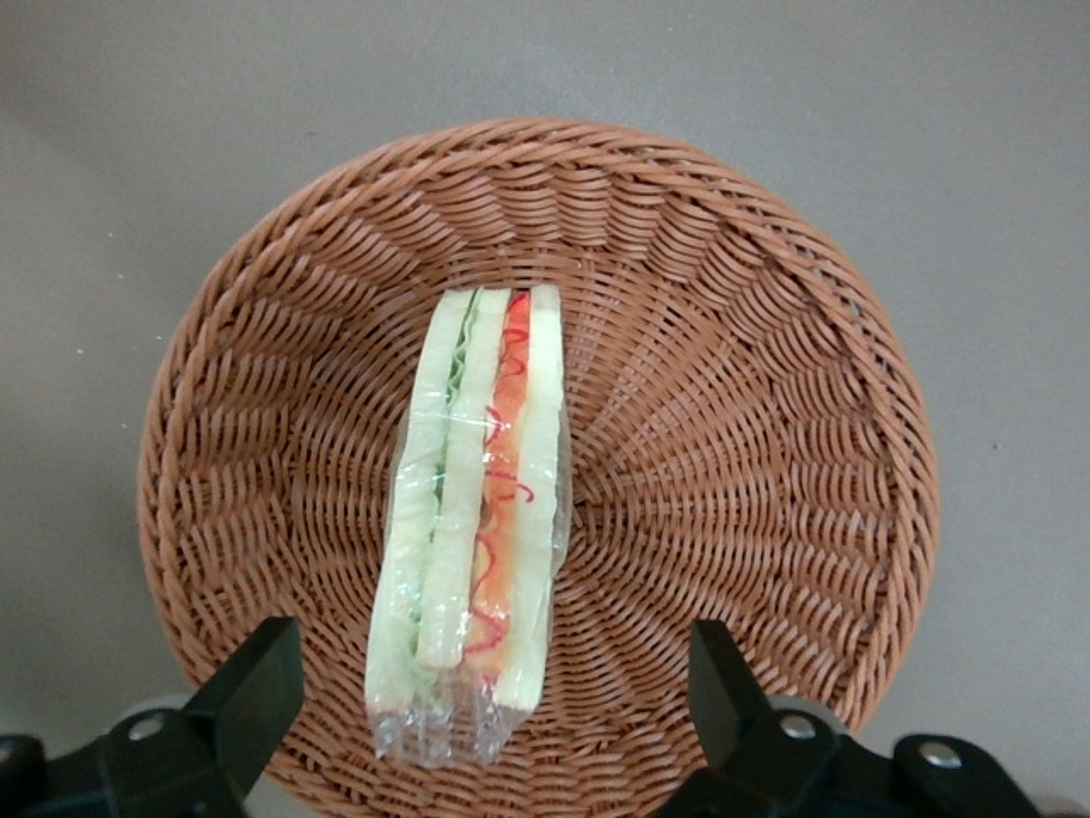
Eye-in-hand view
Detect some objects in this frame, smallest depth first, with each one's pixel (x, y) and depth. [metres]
wrapped sandwich: [476, 541], 0.190 m
brown wicker basket: [753, 442], 0.275 m

